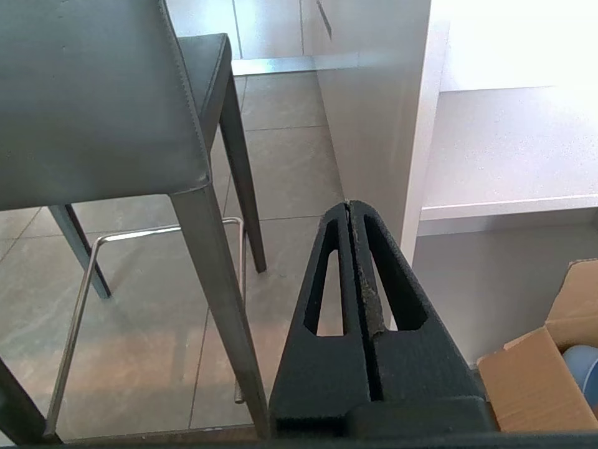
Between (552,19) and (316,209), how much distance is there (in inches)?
29.17

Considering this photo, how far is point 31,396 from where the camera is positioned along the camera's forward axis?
31.43 inches

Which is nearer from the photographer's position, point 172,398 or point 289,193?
point 172,398

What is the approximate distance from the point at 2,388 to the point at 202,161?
44.7 centimetres

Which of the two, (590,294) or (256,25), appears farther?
(256,25)

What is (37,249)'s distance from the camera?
114.4 centimetres

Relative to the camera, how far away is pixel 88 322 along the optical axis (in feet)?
3.06

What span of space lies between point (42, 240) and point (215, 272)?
3.168ft

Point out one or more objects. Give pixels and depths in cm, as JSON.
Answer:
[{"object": "grey stool", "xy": [53, 100], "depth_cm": 31.6}]

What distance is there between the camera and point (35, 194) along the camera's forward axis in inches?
14.39

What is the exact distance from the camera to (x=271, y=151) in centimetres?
147.9

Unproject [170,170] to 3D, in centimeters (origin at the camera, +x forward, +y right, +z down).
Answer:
(36.5, -11.5, -4.8)

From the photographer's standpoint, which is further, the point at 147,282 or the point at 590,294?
the point at 147,282

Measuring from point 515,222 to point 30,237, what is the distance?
1.30 meters

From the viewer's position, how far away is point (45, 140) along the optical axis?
1.099 feet

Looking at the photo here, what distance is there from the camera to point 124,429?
2.408ft

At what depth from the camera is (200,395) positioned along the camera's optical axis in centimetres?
77.0

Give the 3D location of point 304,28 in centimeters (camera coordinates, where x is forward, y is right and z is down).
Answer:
(194.1, 2.9, -94.8)
